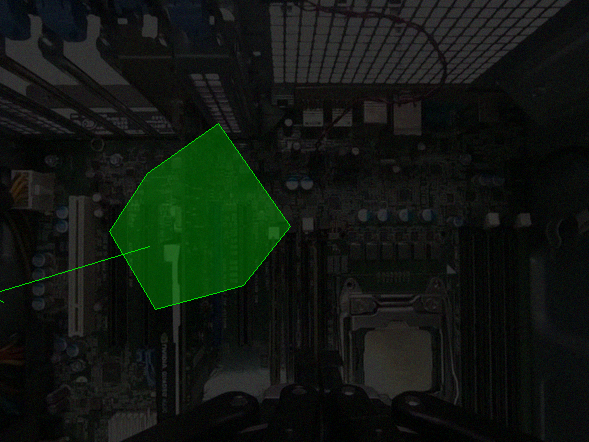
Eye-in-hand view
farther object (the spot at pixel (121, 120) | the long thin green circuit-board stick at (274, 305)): The long thin green circuit-board stick at (274, 305)
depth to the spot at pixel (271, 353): 9 inches
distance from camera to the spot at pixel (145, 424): 9 inches
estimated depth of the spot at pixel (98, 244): 9 inches
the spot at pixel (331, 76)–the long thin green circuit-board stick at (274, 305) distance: 6 inches
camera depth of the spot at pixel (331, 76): 8 inches
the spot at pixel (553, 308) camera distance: 9 inches
